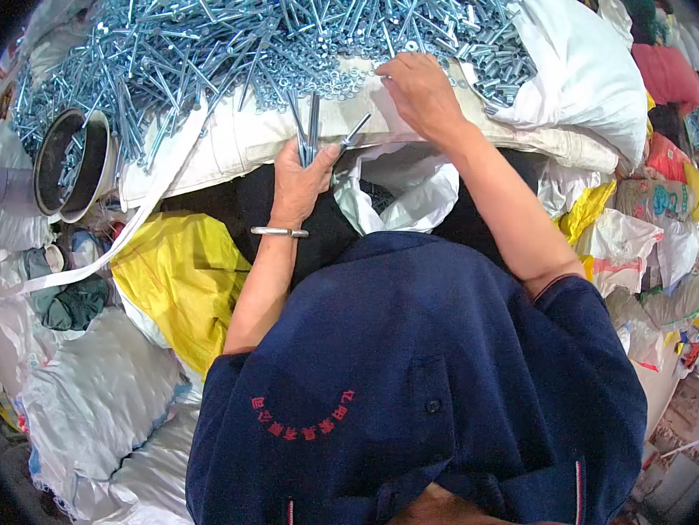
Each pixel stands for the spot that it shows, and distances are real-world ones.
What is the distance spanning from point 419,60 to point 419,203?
1.139 feet

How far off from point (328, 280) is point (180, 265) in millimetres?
322

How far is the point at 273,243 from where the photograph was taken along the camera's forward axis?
34.2 centimetres

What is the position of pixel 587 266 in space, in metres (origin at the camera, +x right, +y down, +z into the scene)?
(0.599, 0.013, 0.478)

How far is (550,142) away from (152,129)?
2.326 feet

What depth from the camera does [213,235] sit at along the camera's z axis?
50.2cm

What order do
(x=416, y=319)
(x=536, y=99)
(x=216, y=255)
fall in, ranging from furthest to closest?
(x=216, y=255), (x=536, y=99), (x=416, y=319)

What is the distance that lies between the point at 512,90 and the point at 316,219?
41.0 centimetres

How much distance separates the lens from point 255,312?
32.9 centimetres

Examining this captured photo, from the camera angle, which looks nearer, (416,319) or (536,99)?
(416,319)

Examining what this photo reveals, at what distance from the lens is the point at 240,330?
33.2 centimetres

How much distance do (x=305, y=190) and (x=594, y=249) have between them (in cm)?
83.2

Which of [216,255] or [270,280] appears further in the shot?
[216,255]

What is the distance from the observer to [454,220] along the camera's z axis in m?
0.487

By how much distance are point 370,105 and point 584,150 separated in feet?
1.568

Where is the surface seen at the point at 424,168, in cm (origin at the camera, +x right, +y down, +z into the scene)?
(16.7, -21.2, 56.5)

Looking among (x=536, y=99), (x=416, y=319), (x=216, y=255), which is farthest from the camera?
(x=216, y=255)

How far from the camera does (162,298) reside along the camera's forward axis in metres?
0.417

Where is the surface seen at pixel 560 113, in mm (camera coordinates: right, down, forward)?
(350, -249, 293)

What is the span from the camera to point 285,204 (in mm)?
337

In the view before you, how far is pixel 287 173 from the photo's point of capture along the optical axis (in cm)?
32.6

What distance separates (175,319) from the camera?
0.426 m
